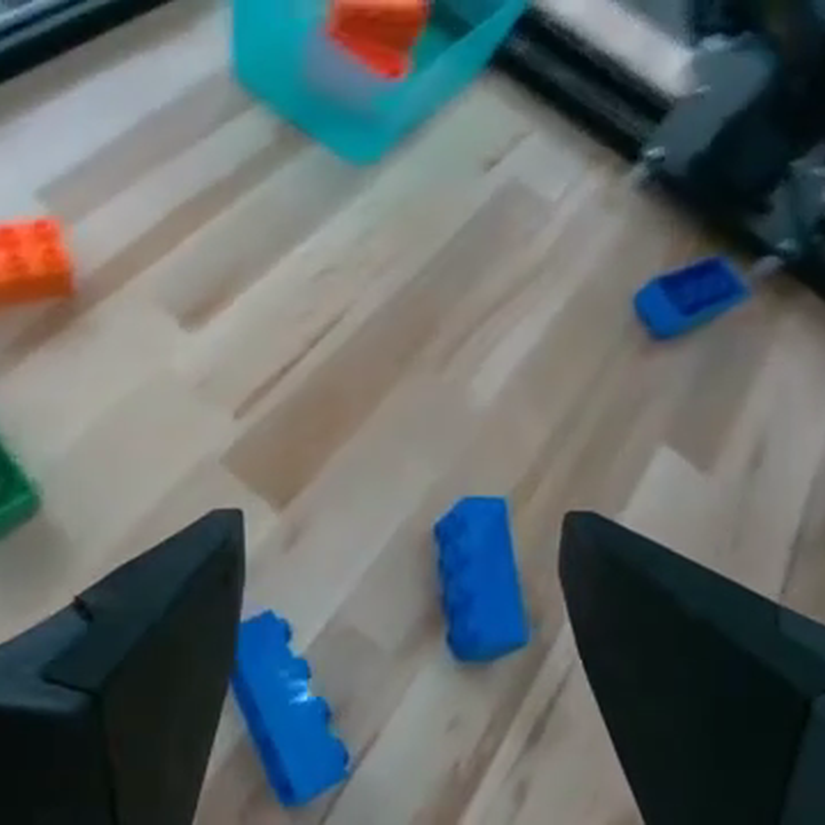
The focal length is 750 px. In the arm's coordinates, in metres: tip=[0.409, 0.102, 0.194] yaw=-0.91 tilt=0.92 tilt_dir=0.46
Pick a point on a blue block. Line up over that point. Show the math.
Blue block: pixel (489, 631)
Spot straight below the gripper: (239, 744)
Error right in the picture ≈ 0.093 m
Error up in the picture ≈ 0.041 m
Picture right, in the arm's axes = (cos(yaw), sin(yaw)) = (cos(-0.91), sin(-0.91)) = (0.614, -0.790)
Picture up, in the arm's axes = (-sin(yaw), cos(yaw)) = (0.790, 0.614)
Move = error right * picture right + error up * picture up = 0.093 * (0.614, -0.790) + 0.041 * (0.790, 0.614) = (0.089, -0.048) m
Target = tip + move = (0.409, 0.102) + (0.089, -0.048) = (0.498, 0.054) m
Distance to move = sqrt(0.089^2 + (-0.048)^2) = 0.101 m
Already lined up (within 0.02 m)? 0.101 >= 0.02, so no
